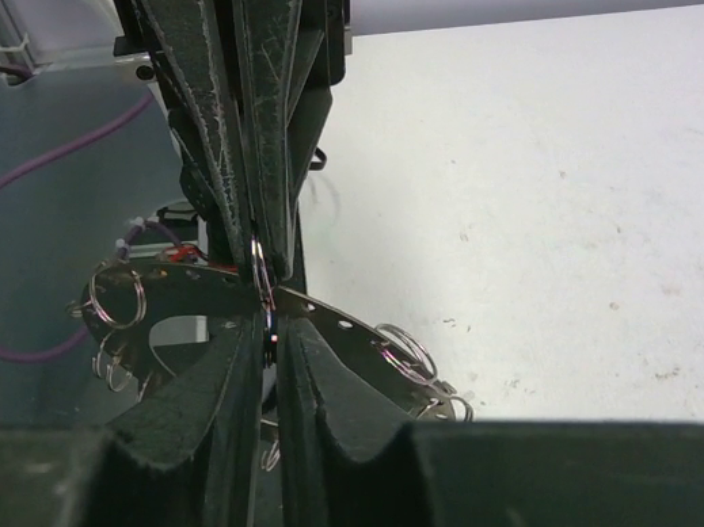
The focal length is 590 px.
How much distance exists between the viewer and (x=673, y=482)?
3.5cm

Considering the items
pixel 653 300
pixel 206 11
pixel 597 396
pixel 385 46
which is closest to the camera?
pixel 206 11

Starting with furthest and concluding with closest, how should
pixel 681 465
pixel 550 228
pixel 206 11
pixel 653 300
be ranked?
pixel 550 228
pixel 653 300
pixel 206 11
pixel 681 465

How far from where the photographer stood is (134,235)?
0.501 metres

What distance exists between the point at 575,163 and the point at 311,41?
45.4cm

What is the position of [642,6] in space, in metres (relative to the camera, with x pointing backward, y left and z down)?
(-0.721, -0.335, -0.301)

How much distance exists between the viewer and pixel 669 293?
497 mm

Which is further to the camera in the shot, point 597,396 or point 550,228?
point 550,228

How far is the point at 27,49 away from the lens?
61.0 cm

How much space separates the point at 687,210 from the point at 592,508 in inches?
22.90

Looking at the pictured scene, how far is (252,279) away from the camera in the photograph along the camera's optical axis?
0.145 m

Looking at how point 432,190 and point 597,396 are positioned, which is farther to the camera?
point 432,190

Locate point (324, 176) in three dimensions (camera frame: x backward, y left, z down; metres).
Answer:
(-0.551, 0.027, -0.081)

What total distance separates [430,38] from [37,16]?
0.432 meters

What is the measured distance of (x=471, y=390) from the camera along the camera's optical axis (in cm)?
44.4

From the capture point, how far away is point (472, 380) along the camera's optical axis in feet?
1.471

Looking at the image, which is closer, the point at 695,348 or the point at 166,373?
the point at 166,373

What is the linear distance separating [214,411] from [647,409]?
1.415ft

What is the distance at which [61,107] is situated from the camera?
592 millimetres

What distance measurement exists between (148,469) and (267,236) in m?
0.103

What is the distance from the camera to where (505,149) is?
0.577 metres

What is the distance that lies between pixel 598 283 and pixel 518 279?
0.063 metres

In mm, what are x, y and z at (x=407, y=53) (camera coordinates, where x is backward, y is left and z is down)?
(-651, -59, -230)
